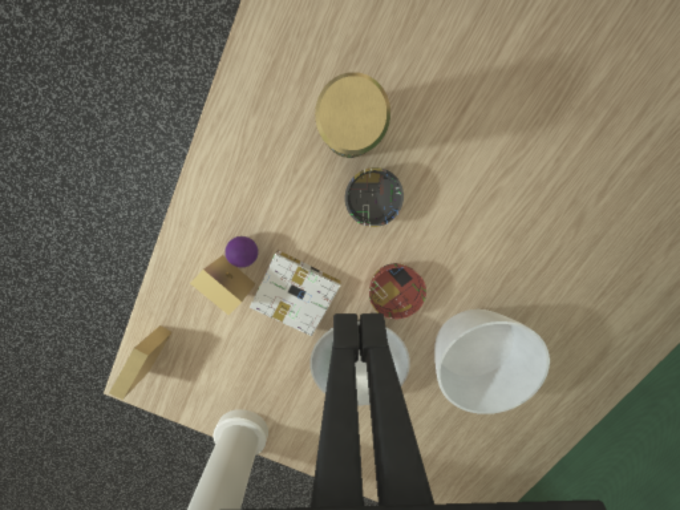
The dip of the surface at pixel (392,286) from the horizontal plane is 0°.
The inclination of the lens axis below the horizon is 73°.
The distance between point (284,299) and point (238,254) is 9.2cm.
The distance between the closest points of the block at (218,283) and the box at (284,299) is 0.8cm.
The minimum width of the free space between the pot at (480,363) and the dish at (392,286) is 5.1cm.
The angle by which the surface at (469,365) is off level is 0°.
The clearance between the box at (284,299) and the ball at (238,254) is 1.9cm.
